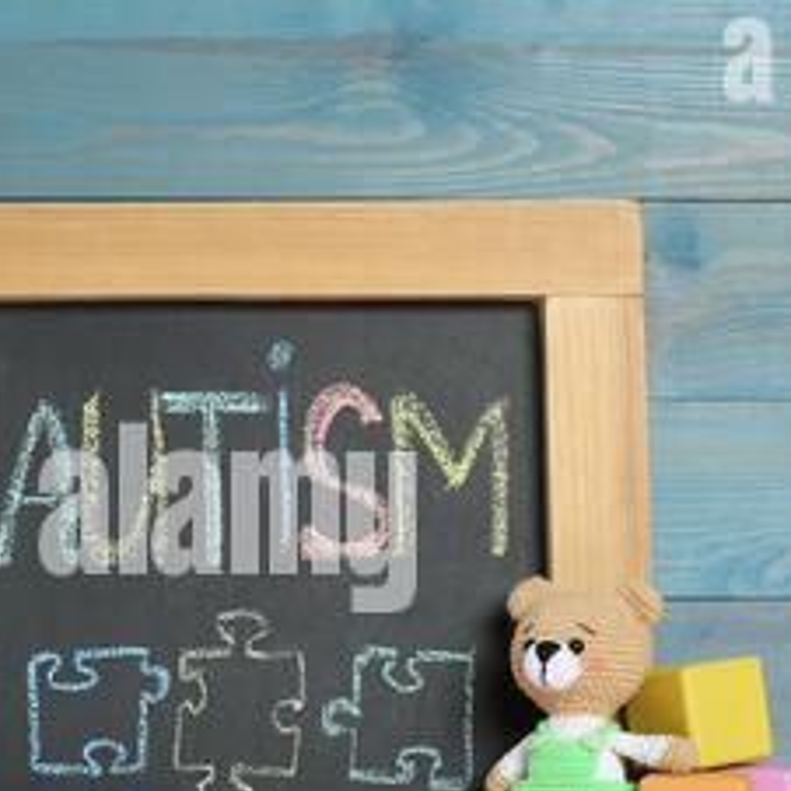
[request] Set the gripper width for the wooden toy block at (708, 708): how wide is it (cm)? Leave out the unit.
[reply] 3.8
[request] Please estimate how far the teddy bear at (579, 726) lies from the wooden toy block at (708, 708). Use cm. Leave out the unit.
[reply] 4.9
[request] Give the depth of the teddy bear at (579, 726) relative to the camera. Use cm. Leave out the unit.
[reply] 118.1
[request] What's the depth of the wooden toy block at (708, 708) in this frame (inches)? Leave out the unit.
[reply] 45.8
